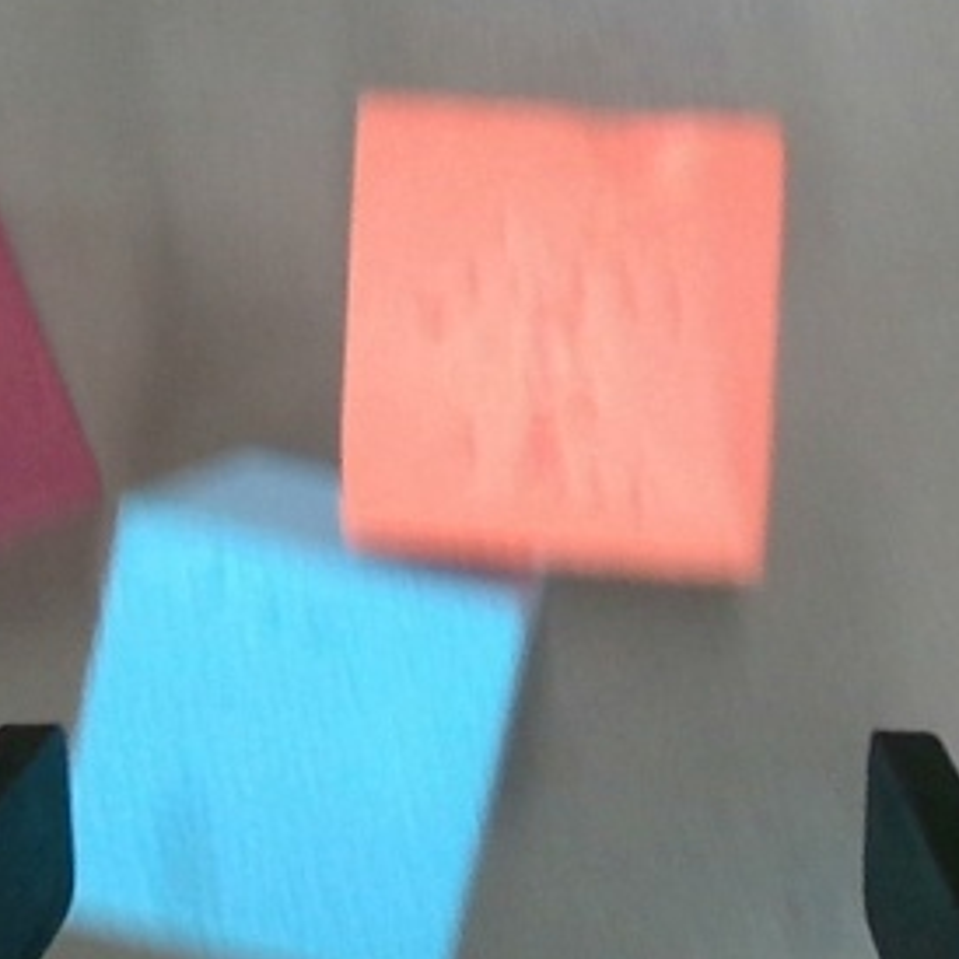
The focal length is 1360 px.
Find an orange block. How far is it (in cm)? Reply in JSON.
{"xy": [561, 271], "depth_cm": 19.1}
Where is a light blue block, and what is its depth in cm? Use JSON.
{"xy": [299, 701], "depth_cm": 19.3}
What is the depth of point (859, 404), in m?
0.248
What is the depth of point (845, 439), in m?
0.248
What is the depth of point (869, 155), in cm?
24.6
